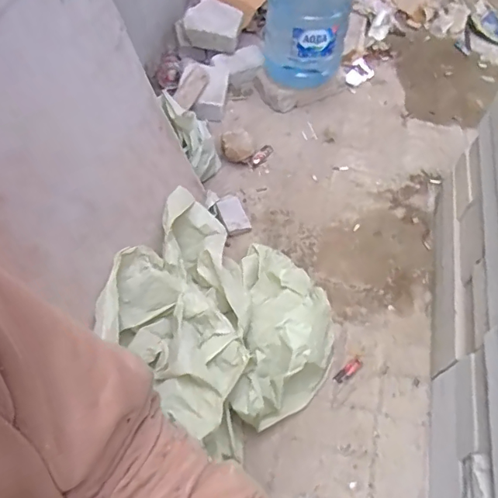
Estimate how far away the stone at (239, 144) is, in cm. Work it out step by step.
Endpoints: (237, 129), (237, 163)
True span ≈ 11.0 cm
Span in the image = 163 − 129 = 34 px
Focal length ≈ 470 px
Depth = focal length × true span / span in the image = 470 × 11.0 / 34 = 152.1 cm
